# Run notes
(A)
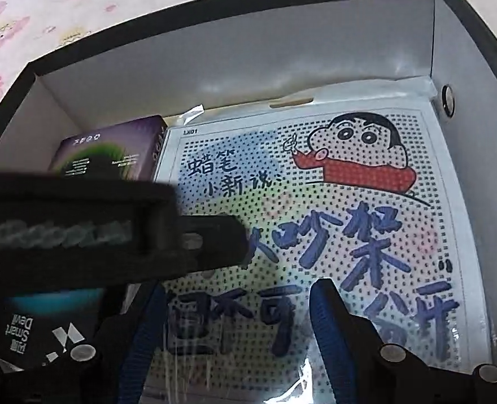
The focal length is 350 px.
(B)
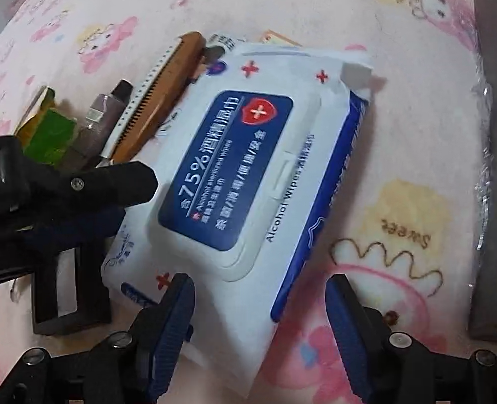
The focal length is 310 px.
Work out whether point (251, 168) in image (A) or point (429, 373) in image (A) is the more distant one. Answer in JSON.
{"estimate": "point (251, 168) in image (A)"}
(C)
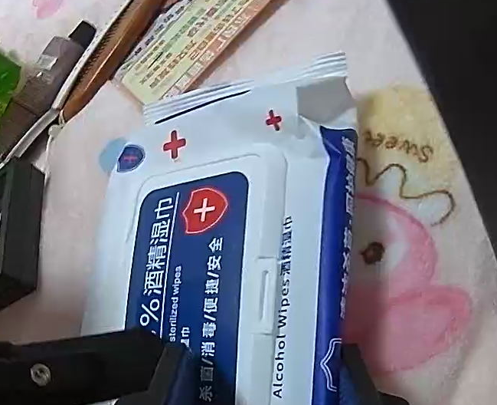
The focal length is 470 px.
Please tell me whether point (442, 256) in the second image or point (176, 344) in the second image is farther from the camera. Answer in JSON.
{"estimate": "point (442, 256) in the second image"}
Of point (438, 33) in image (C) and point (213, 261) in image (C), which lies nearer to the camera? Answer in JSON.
{"estimate": "point (438, 33) in image (C)"}
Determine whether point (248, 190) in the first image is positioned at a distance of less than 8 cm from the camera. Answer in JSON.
{"estimate": false}
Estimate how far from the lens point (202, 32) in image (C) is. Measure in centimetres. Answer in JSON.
{"estimate_cm": 21.5}
